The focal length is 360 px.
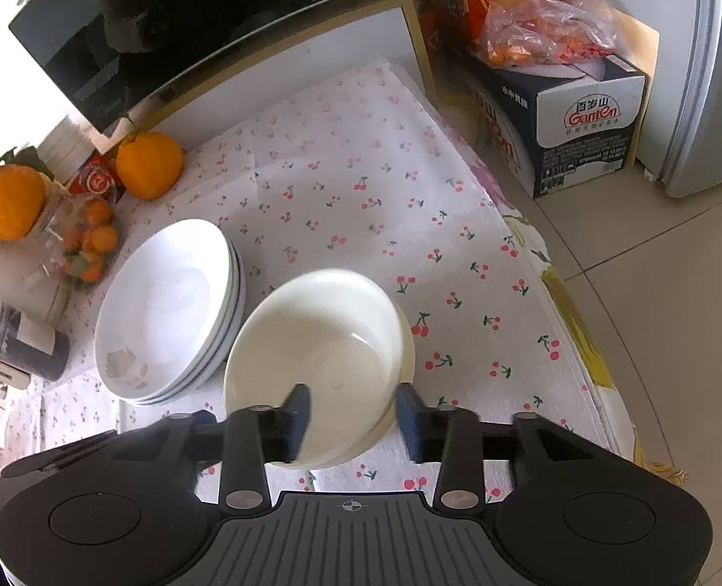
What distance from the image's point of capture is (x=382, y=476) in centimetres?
20.7

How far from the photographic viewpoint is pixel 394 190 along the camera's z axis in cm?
31.4

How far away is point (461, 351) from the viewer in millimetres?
230

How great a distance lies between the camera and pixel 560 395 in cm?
19.6

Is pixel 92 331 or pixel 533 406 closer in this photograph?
pixel 533 406

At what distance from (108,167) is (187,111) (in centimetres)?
14.8

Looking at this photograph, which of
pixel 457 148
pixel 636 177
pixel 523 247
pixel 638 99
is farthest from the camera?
pixel 636 177

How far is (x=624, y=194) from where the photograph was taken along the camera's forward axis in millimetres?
573

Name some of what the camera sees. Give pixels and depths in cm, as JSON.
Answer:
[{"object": "Ganten box", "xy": [587, 127], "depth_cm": 49.1}, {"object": "cream bowl", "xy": [322, 348], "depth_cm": 20.0}]

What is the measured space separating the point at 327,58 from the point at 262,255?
32.4 cm

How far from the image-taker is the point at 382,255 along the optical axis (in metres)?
0.284

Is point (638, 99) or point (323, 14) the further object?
point (638, 99)

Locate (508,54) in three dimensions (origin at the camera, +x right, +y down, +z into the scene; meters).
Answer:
(0.233, -0.376, 0.457)

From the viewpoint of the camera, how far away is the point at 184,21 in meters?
0.312

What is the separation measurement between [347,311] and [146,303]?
0.250 metres

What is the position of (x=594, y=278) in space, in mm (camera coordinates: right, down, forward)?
(393, -28, 530)

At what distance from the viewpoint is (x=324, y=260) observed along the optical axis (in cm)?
30.1

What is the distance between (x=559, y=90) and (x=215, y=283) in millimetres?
531
